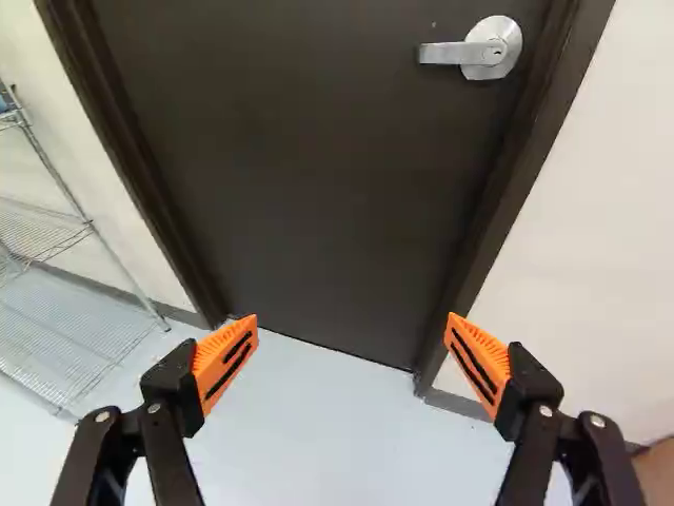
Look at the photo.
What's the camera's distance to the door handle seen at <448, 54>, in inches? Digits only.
14.5

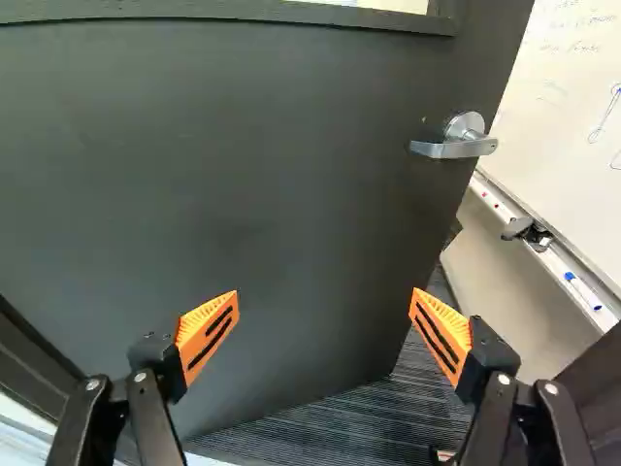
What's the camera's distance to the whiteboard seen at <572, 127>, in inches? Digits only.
25.4

